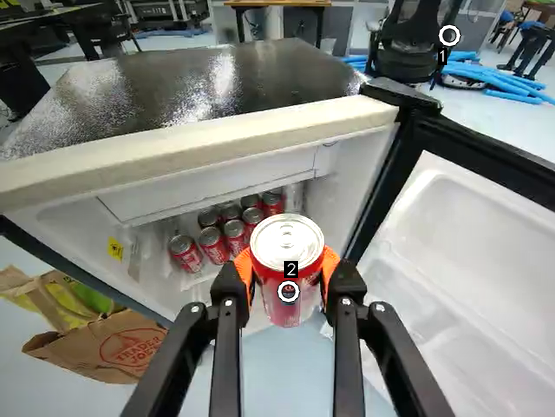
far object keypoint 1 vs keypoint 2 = Keypoint 1.
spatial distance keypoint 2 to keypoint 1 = 201.4 cm.
